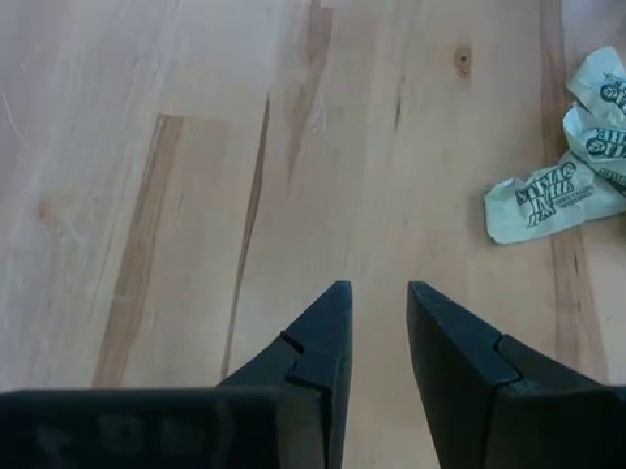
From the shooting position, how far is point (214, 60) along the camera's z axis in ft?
0.616

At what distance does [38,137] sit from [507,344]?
0.622 feet

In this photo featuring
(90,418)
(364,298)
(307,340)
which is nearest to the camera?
(90,418)

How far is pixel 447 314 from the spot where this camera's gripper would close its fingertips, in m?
0.025

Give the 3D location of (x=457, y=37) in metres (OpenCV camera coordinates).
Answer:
(0.066, -0.090, 0.188)

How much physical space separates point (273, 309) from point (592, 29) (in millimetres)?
195

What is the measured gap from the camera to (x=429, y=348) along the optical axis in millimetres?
86

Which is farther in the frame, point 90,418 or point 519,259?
point 519,259

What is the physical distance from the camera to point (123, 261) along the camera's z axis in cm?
16.4

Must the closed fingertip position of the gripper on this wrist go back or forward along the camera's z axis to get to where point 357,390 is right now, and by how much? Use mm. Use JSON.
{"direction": "forward", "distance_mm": 41}

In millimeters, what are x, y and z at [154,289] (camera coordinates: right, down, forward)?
(-58, 20, 161)

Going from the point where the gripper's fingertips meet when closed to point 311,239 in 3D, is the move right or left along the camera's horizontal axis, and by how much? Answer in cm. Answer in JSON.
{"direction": "left", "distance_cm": 2.0}

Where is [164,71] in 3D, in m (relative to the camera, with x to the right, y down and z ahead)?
(-0.063, -0.070, 0.187)

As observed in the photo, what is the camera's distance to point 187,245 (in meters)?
0.165

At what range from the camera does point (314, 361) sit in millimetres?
66

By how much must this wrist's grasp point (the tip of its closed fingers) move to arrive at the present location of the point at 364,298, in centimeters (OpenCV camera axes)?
(0.0, 0.6, 4.9)

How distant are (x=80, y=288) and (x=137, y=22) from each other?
118 mm

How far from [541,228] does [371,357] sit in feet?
0.274

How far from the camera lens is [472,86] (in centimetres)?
18.1

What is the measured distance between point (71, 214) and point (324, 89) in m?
0.112

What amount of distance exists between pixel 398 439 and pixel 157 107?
16.0 cm

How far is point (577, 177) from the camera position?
0.162 metres

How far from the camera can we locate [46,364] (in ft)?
0.508

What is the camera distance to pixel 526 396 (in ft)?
0.177

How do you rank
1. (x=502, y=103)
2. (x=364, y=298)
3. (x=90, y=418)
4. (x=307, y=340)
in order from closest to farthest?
(x=90, y=418), (x=307, y=340), (x=364, y=298), (x=502, y=103)

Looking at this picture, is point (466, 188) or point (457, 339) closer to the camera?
point (457, 339)

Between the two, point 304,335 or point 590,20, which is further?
point 590,20
